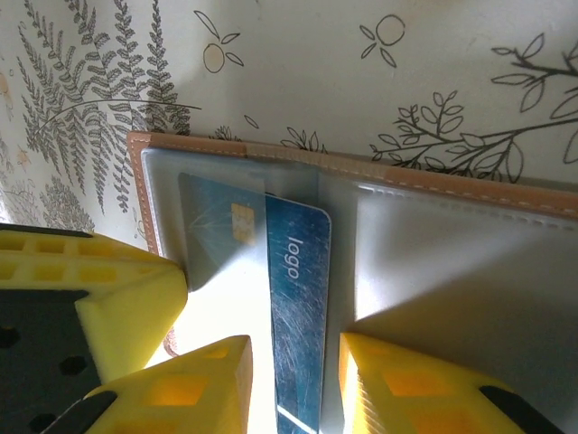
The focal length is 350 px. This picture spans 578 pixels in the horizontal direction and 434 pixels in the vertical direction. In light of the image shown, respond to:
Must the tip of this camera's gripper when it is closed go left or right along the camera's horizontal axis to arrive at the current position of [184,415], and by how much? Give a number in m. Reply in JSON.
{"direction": "left", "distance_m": 0.019}

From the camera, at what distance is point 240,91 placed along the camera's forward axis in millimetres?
98

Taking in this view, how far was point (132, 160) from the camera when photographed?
0.13 metres

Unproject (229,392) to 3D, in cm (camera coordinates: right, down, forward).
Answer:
(-1.1, 3.2, 6.5)

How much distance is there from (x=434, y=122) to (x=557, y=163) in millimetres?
22

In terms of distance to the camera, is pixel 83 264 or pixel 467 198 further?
pixel 83 264

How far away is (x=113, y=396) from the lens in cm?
6.2

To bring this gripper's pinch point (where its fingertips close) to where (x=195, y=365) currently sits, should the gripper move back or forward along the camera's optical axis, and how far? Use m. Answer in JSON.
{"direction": "back", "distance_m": 0.020}

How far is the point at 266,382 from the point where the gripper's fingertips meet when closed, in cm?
3.4

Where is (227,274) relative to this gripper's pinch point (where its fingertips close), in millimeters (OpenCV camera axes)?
(-22, -17, 18)

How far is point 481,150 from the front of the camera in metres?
0.07

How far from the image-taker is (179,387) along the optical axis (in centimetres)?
6.9

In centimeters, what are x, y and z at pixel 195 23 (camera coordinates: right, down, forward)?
(-2.7, -5.5, 10.0)

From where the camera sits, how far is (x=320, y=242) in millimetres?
86

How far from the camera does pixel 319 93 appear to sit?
8.4cm

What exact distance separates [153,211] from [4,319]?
0.06 metres

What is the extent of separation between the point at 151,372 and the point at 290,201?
4.8cm

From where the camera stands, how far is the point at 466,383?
0.06m

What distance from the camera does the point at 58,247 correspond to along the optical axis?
0.11m

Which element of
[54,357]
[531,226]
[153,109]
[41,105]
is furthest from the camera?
[41,105]

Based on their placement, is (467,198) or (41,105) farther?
(41,105)

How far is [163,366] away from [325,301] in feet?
0.14

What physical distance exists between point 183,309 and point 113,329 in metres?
0.04

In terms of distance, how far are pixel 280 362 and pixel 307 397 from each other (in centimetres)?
1.3

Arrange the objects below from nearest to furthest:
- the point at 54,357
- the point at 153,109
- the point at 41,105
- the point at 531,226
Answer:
the point at 531,226 → the point at 54,357 → the point at 153,109 → the point at 41,105

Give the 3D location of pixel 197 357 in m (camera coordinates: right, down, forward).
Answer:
(-0.021, 0.031, 0.077)

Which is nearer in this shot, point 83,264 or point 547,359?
point 547,359
